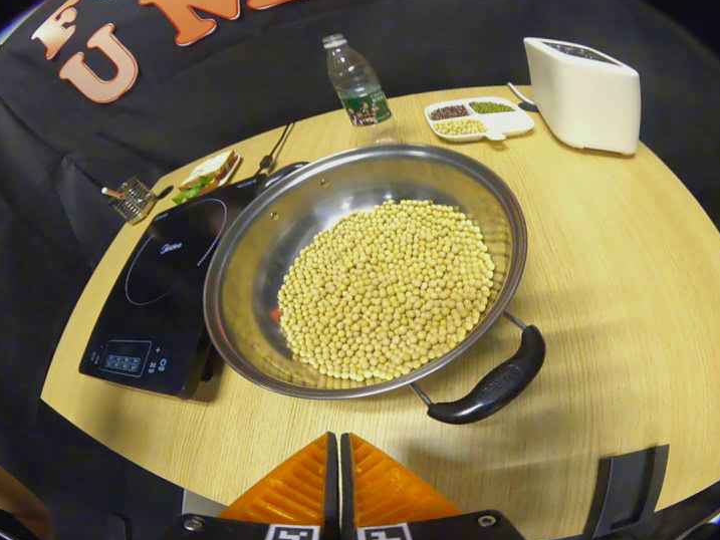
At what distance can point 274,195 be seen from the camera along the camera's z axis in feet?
0.975

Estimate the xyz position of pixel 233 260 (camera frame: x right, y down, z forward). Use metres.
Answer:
(-0.106, -0.012, 0.267)

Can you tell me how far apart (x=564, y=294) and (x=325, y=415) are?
20.4 cm

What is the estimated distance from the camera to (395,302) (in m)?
0.232

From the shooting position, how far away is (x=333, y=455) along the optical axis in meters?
0.106

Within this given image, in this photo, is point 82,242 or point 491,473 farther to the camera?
point 82,242

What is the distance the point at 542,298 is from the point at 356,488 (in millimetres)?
201

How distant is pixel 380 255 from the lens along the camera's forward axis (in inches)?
10.43

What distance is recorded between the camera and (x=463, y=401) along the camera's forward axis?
12.3 centimetres

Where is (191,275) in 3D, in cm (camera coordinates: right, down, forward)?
(-17.0, 0.1, 30.7)

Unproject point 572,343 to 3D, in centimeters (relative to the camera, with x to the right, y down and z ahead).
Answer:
(14.8, 4.9, 18.9)

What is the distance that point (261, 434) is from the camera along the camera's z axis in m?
0.211

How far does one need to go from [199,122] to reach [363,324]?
84.9 cm

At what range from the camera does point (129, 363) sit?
0.849ft

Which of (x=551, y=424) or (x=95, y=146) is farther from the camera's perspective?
(x=95, y=146)

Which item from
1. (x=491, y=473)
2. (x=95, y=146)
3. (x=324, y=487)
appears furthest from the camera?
(x=95, y=146)

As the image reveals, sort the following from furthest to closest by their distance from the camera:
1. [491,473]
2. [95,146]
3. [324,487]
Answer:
[95,146] → [491,473] → [324,487]

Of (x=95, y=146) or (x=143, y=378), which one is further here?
(x=95, y=146)

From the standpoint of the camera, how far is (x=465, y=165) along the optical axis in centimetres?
23.4

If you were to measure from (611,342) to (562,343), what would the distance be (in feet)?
0.129

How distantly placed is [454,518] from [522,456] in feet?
0.426

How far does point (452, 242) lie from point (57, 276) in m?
1.290

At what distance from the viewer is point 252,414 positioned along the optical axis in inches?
8.88
